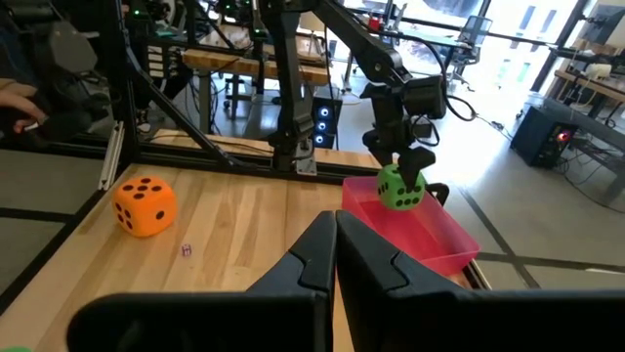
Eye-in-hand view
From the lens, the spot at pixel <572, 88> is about 317.6 cm away.
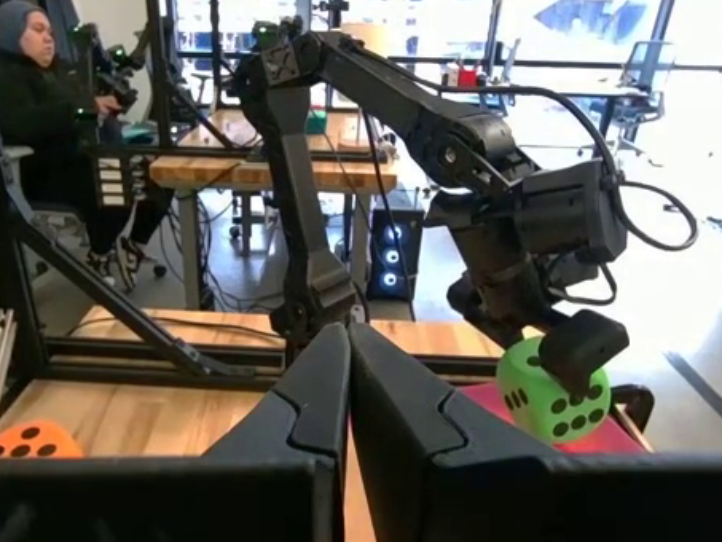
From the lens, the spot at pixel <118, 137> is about 169.8 cm away.
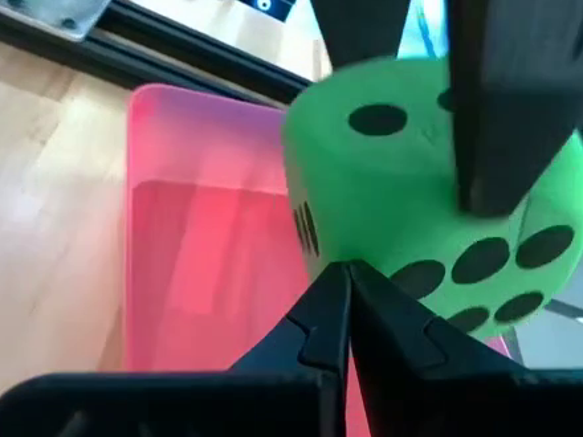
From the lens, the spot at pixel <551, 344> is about 166.8 cm away.
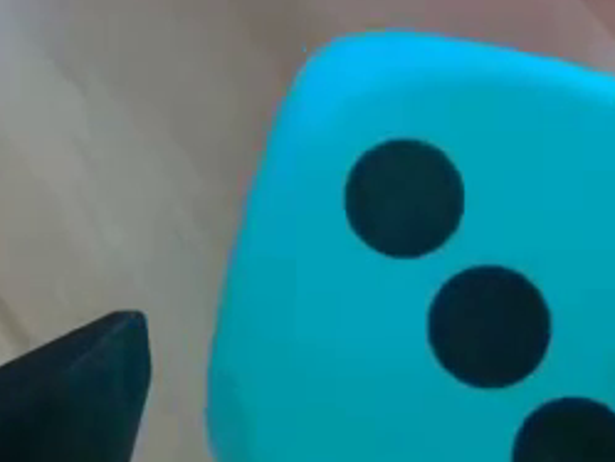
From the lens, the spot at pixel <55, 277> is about 21.6 cm away.
